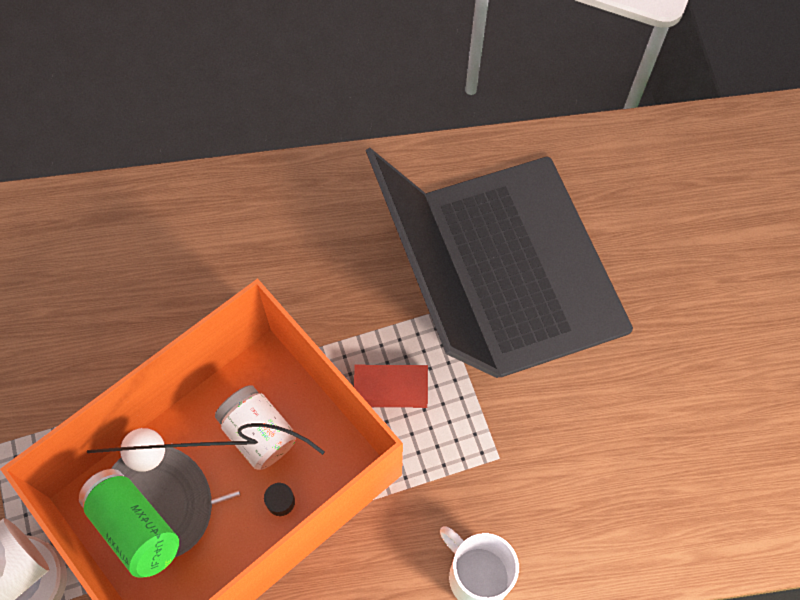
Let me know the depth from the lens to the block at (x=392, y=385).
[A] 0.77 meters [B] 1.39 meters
[B] 1.39 meters
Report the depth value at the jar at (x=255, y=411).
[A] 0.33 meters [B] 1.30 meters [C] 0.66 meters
[B] 1.30 meters
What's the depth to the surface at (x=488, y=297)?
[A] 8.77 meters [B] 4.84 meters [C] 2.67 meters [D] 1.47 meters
[D] 1.47 meters
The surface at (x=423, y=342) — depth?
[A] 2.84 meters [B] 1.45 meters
[B] 1.45 meters
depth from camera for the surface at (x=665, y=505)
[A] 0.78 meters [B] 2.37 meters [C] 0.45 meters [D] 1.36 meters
[D] 1.36 meters
